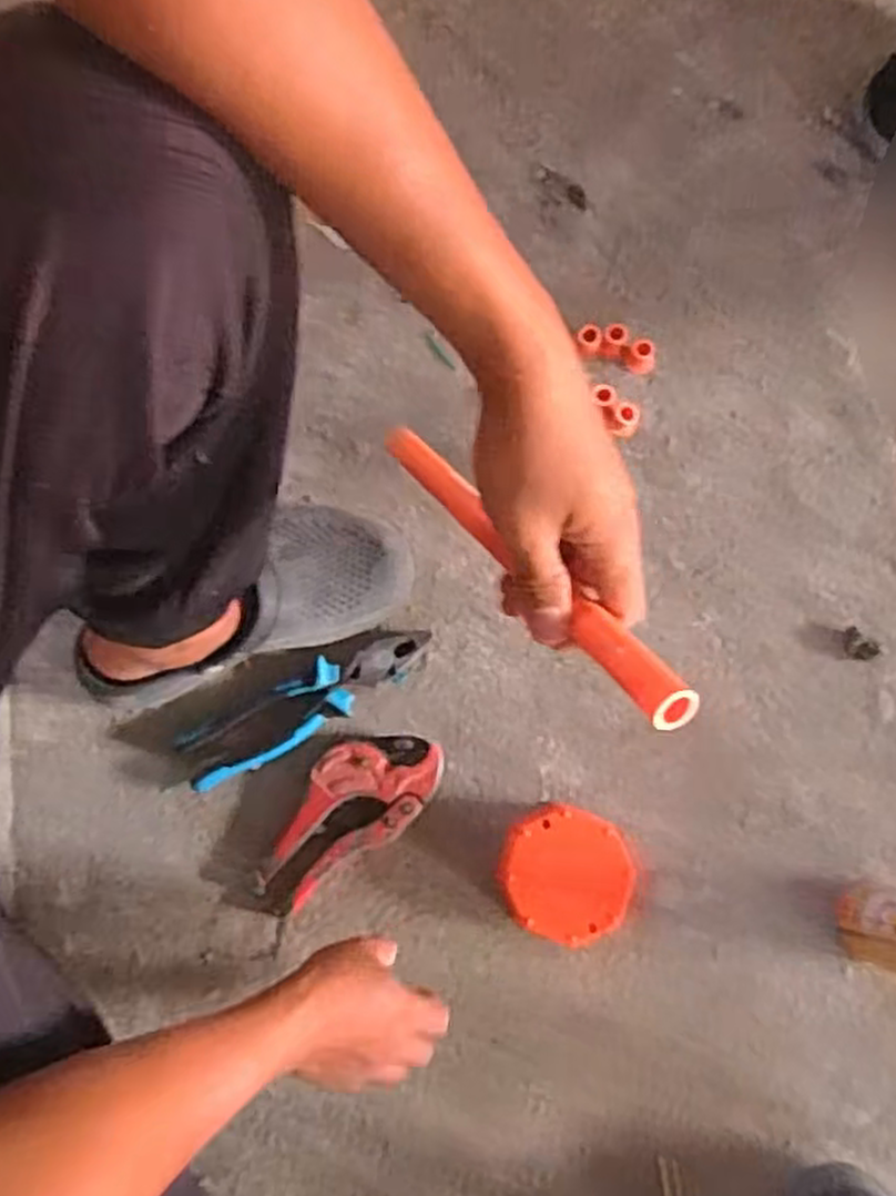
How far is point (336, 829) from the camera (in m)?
0.71
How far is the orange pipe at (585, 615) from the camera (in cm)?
45.7
